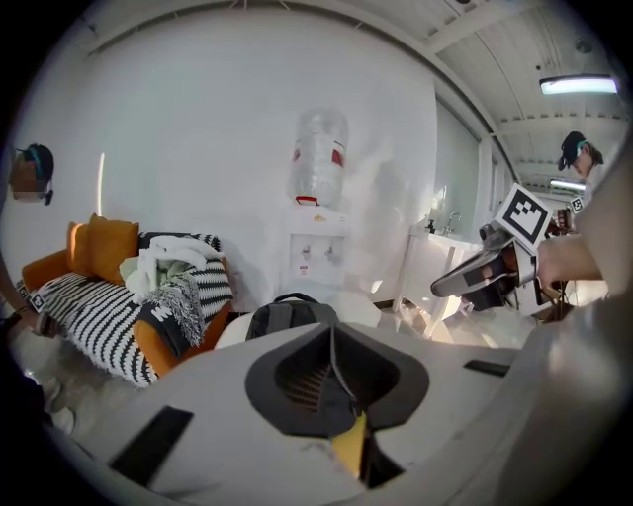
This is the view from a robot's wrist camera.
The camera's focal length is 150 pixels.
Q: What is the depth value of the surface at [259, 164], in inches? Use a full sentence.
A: From the viewpoint of this photo, the surface at [259, 164] is 28.3 in away.
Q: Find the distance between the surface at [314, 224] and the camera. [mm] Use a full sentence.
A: From the lens, the surface at [314, 224] is about 585 mm away.
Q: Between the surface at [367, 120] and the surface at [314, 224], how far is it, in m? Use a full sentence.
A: A straight line from the surface at [314, 224] to the surface at [367, 120] would be 0.867 m long.
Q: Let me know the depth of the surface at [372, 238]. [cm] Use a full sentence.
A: The range from the camera to the surface at [372, 238] is 103.0 cm.
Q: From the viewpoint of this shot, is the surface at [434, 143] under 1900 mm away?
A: Yep
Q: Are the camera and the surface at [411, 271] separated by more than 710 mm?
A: Yep
